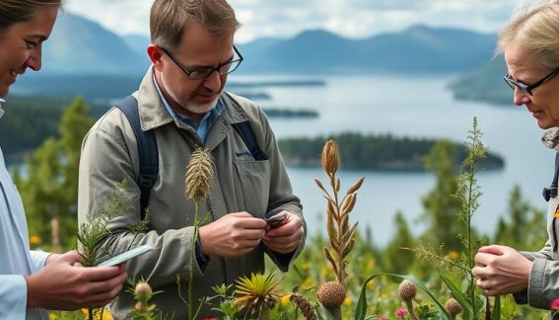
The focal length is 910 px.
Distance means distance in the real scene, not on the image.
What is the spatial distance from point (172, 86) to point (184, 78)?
0.25ft

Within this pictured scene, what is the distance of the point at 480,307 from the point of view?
3253 millimetres

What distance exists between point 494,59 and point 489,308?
930 mm

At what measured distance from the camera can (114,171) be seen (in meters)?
3.40

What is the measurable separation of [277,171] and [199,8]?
0.82 m

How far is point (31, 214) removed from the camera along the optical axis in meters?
36.4

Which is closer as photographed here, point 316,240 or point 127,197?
point 127,197

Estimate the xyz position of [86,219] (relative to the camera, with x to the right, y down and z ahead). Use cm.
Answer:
(-68, 21, 324)

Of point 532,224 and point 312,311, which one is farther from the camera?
point 532,224

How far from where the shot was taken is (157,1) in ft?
11.8

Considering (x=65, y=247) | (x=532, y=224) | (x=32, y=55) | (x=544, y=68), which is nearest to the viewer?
(x=32, y=55)

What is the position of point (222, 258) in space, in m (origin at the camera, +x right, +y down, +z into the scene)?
(-0.22, 0.38, 3.58)

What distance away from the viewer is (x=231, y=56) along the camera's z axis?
354 cm

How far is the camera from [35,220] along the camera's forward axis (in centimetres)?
3526

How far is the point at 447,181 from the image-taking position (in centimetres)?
4124

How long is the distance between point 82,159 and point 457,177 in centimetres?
140

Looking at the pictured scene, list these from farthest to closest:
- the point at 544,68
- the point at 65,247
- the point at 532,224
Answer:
the point at 532,224 > the point at 65,247 > the point at 544,68

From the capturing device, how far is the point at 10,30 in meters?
2.59

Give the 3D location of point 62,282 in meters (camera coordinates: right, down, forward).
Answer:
(-0.58, 0.33, 2.45)

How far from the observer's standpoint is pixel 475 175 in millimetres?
3205

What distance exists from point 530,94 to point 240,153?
45.7 inches

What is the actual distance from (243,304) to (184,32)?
110cm
